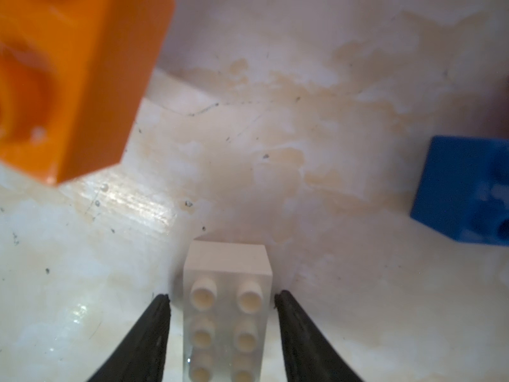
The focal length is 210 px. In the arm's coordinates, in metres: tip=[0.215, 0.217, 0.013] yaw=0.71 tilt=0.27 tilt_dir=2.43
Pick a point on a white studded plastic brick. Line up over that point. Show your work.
White studded plastic brick: at (227, 271)
Where the gripper would land: (225, 307)
Offset right in the image ≈ 0.001 m
Offset up in the image ≈ 0.026 m
Image right, in the arm's axes = (cos(yaw), sin(yaw)) = (cos(0.71), sin(0.71)) = (0.758, 0.652)
Image up, in the arm's axes = (-sin(yaw), cos(yaw)) = (-0.652, 0.758)
Move = offset right · image right + offset up · image up = 0.001 · (0.758, 0.652) + 0.026 · (-0.652, 0.758) = (-0.016, 0.020) m
Target = tip + move = (0.215, 0.217) + (-0.016, 0.020) = (0.199, 0.237) m
Length of the move = √((-0.016)² + 0.020²) = 0.026 m
Lined up before moving (within 0.02 m)? 0.026 ≥ 0.02, so no
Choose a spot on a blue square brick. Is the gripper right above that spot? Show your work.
Blue square brick: at (475, 198)
Where the gripper would land: (225, 307)
Offset right in the image ≈ 0.080 m
Offset up in the image ≈ 0.052 m
Image right, in the arm's axes = (cos(yaw), sin(yaw)) = (cos(0.71), sin(0.71)) = (0.758, 0.652)
Image up, in the arm's axes = (-sin(yaw), cos(yaw)) = (-0.652, 0.758)
Move = offset right · image right + offset up · image up = 0.080 · (0.758, 0.652) + 0.052 · (-0.652, 0.758) = (0.027, 0.092) m
Target = tip + move = (0.215, 0.217) + (0.027, 0.092) = (0.242, 0.309) m
Length of the move = √(0.027² + 0.092²) = 0.096 m
Lined up (within 0.02 m)? 0.096 ≥ 0.02, so no
